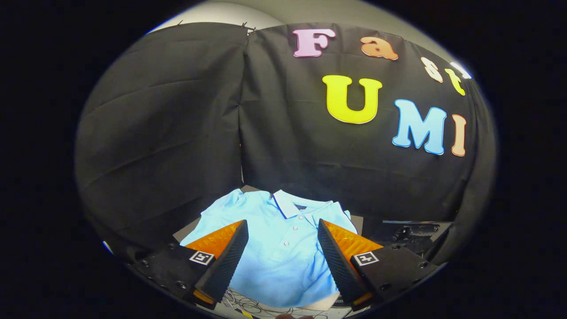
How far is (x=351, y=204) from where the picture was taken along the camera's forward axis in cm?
84.3

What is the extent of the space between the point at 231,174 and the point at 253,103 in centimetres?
48.6

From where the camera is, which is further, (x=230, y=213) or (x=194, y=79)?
(x=194, y=79)

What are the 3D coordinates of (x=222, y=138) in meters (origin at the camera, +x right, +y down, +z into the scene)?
(-0.352, -0.173, 0.719)

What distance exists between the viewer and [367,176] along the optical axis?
750 mm

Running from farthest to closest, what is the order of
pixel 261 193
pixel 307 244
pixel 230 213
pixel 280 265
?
pixel 261 193 > pixel 230 213 > pixel 307 244 > pixel 280 265

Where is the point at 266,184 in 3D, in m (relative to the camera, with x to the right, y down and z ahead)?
(-0.134, 0.133, 0.908)

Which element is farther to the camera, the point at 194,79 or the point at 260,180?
the point at 260,180

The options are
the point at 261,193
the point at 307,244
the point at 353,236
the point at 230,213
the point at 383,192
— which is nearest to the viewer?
the point at 353,236

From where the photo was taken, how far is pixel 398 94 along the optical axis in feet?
1.70

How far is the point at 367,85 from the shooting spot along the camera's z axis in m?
0.58

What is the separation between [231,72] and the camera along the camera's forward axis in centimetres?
62.2

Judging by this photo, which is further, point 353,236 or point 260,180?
point 260,180

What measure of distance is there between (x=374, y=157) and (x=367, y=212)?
0.42 meters

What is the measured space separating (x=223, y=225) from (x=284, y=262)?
6.25 inches

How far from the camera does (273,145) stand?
2.657 ft

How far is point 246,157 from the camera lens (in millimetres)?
832

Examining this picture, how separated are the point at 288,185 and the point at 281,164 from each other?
0.16 meters

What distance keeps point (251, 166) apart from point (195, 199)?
0.42m

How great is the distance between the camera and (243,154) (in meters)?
0.83

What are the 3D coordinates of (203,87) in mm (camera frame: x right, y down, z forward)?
(-437, -472, 554)

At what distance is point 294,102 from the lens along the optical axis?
2.347 ft

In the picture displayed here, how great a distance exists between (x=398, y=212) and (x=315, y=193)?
2.002ft
